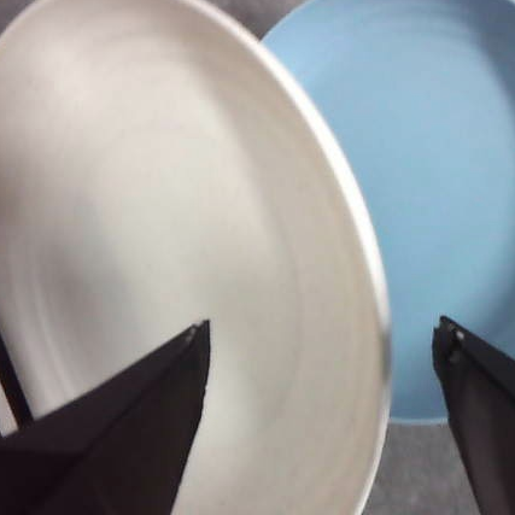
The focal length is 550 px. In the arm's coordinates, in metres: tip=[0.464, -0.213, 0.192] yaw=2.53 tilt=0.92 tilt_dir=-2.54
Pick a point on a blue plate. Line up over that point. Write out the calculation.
Blue plate: pixel (472, 122)
Where the gripper would land: (253, 382)
Gap right in the picture ≈ 0.090 m
Gap up in the picture ≈ 0.118 m
Picture right, in the arm's axes = (cos(yaw), sin(yaw)) = (cos(2.53), sin(2.53)) = (-0.819, 0.574)
Picture up, in the arm's axes = (-sin(yaw), cos(yaw)) = (-0.574, -0.819)
Move = gap right × picture right + gap up × picture up = 0.090 × (-0.819, 0.574) + 0.118 × (-0.574, -0.819) = (-0.141, -0.045) m
Goal = tip + move = (0.464, -0.213) + (-0.141, -0.045) = (0.323, -0.258) m
Length of the move = √((-0.141)² + (-0.045)²) = 0.148 m
Lined up already (within 0.02 m)? 0.148 ≥ 0.02, so no
